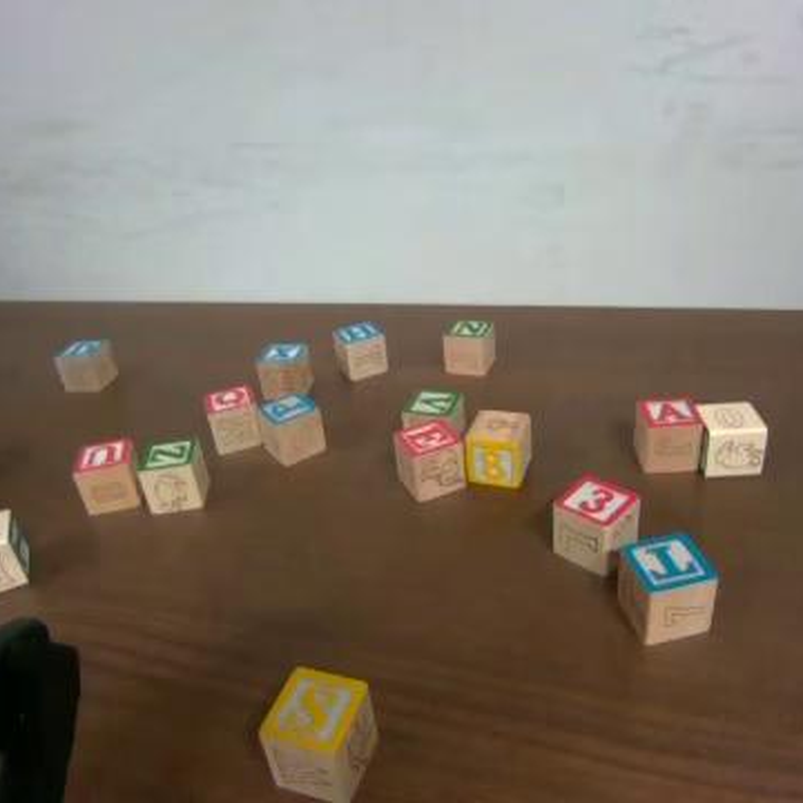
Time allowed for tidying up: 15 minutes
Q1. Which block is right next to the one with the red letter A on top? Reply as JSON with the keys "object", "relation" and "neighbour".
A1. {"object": "pale wooden block", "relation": "next to", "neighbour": "block with the red letter A on top"}

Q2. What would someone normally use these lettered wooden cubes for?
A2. Playing and learning letters

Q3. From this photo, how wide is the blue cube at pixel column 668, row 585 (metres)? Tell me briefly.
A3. 0.043 meters or so.

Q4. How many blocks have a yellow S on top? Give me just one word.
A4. One

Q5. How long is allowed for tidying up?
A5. The time allowed for tidying up is 15 minutes.

